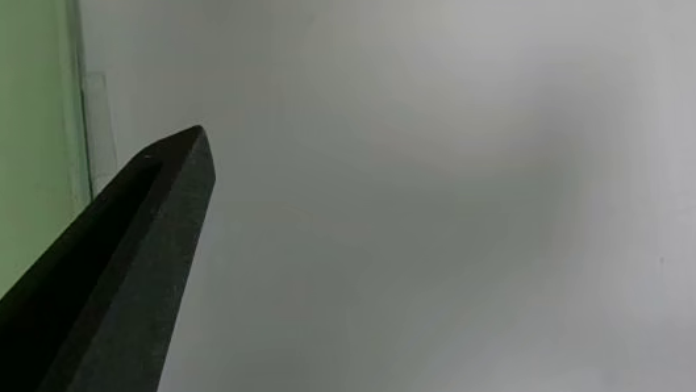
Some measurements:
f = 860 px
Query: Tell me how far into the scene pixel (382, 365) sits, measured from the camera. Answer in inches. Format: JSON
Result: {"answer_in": 9.4}
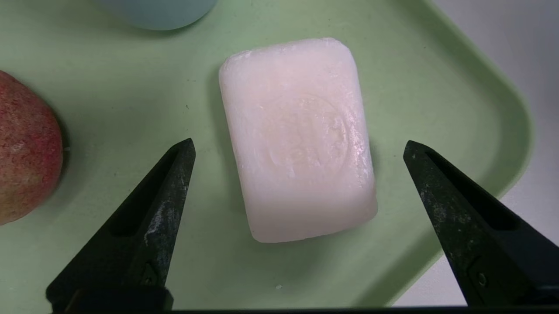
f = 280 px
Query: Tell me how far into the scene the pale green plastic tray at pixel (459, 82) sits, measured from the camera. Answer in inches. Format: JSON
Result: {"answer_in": 5.7}
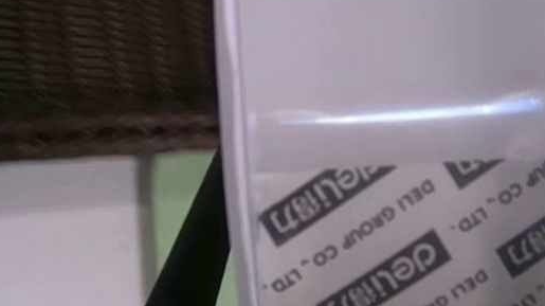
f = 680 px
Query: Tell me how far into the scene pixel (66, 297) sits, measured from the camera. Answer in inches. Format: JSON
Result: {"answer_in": 14.0}
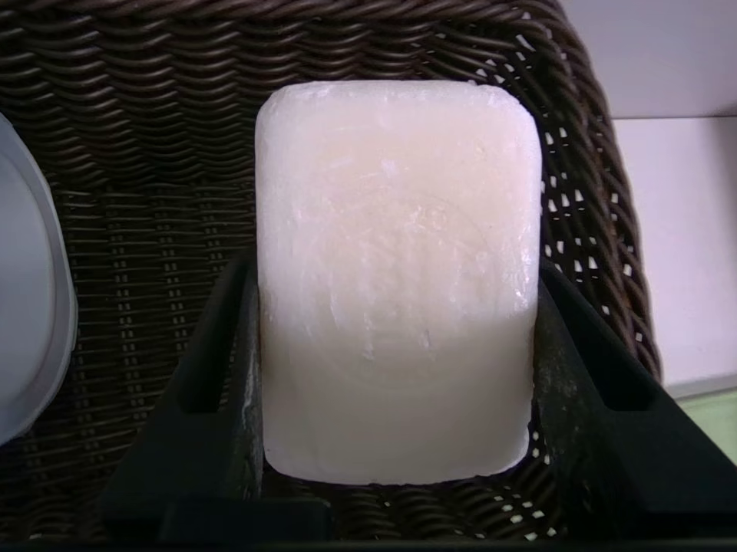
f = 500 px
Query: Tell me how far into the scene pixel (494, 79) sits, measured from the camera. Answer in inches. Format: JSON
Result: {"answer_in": 7.4}
